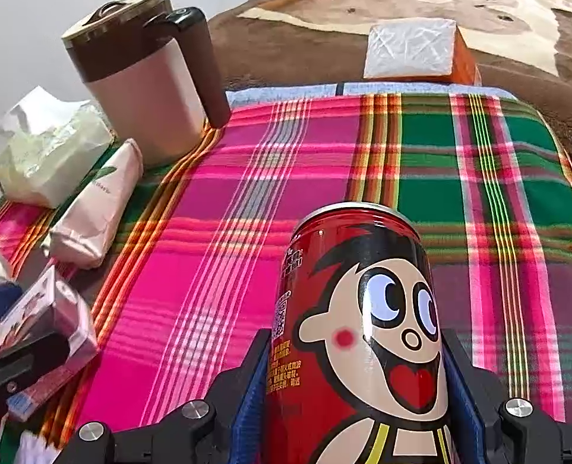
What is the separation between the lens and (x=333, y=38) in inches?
21.65

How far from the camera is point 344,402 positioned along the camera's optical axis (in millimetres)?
72

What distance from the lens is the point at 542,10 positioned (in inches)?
25.68

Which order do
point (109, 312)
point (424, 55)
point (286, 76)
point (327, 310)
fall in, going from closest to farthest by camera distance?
point (327, 310)
point (109, 312)
point (424, 55)
point (286, 76)

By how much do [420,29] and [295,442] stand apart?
1.140 ft

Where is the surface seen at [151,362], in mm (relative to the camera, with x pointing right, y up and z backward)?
(-67, -61, -161)

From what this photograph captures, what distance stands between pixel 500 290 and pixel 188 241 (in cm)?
16.8

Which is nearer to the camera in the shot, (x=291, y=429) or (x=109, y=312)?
(x=291, y=429)

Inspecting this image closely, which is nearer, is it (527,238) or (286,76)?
(527,238)

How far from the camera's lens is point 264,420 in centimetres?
8.4

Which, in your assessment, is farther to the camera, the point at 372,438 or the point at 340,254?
the point at 340,254

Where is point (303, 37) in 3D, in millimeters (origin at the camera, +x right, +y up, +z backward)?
(17, 329, -563)

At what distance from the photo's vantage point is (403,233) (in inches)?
4.20

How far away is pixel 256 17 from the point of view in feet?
2.15

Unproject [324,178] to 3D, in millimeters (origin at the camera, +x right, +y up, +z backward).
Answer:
(23, 33, -222)

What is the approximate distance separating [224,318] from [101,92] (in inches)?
7.44

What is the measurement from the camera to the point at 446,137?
0.23 metres

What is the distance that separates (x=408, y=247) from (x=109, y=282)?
0.18 m

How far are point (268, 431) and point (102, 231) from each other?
176mm

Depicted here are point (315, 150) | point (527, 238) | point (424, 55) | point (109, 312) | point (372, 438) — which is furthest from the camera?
point (424, 55)

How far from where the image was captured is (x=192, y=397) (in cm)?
14.5

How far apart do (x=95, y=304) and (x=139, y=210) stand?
0.08 metres

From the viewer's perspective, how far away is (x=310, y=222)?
114mm
